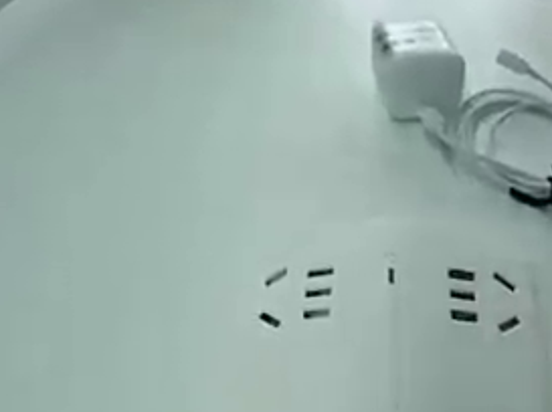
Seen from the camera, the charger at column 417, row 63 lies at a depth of 7 inches.
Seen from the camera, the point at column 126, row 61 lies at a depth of 12 inches.
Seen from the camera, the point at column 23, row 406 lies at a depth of 6 inches.
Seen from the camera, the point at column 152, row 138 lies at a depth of 9 inches.
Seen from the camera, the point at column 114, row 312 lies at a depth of 6 inches.
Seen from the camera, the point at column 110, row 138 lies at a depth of 9 inches.
